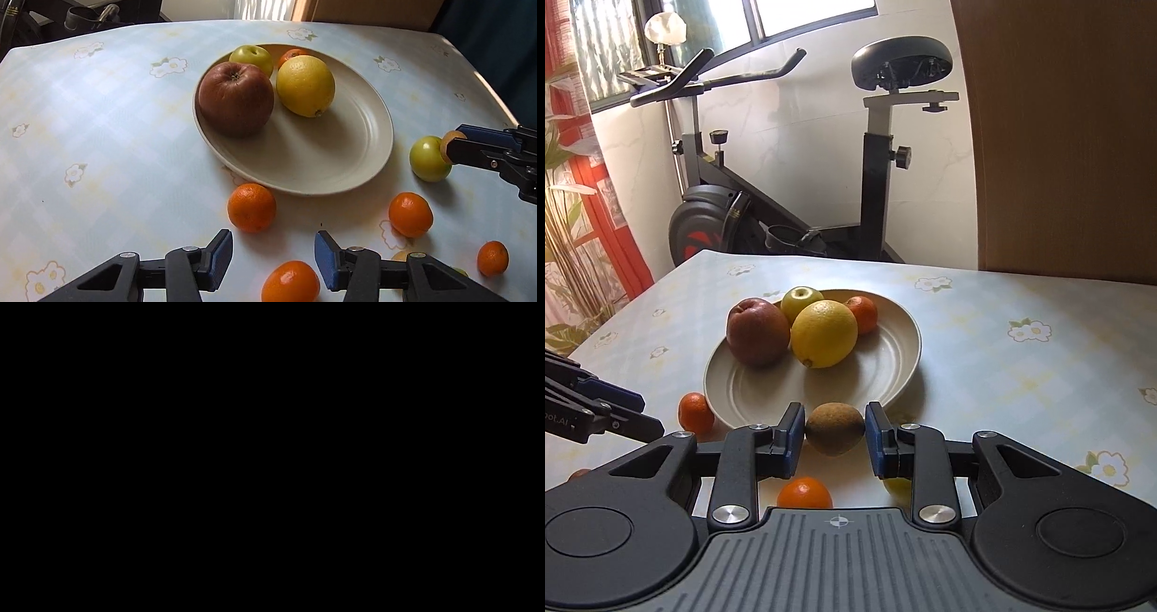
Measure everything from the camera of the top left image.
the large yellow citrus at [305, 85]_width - 5.9 cm.
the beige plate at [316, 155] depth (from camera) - 26.3 cm.
